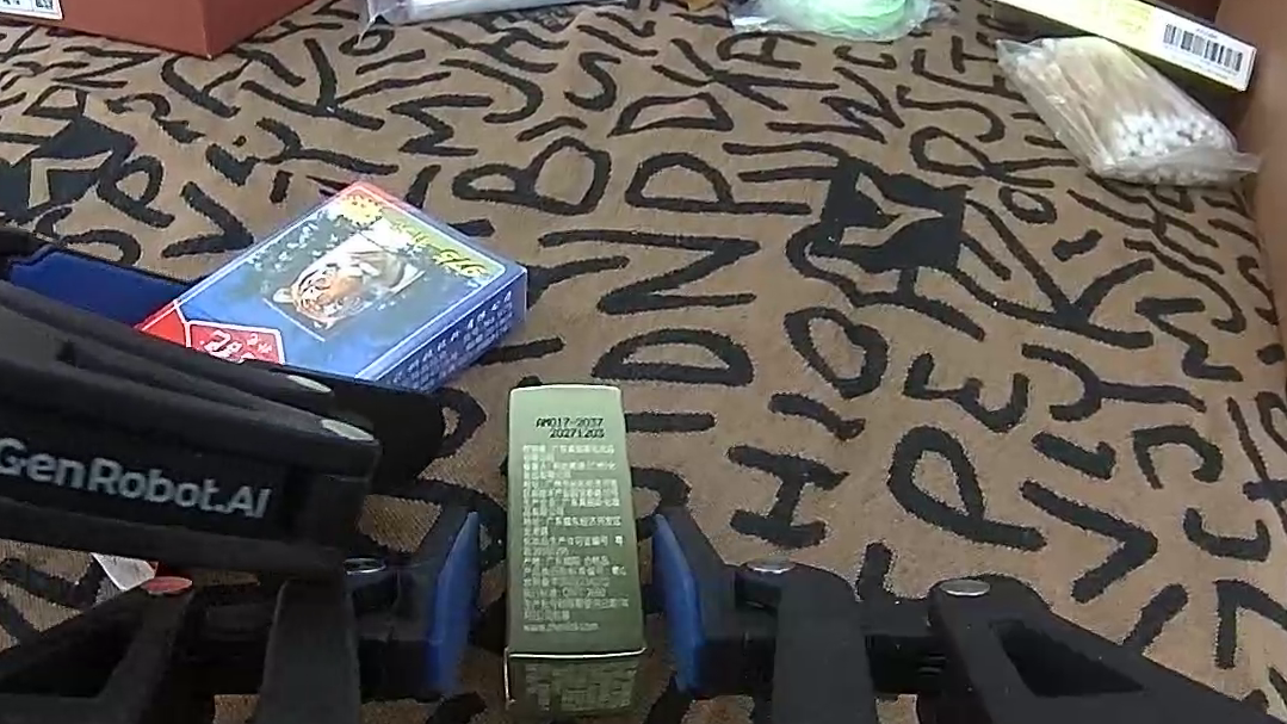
Operator: Could you tell me the width of the cardboard box at (575, 604)? Write numbers in words.
Robot: two centimetres
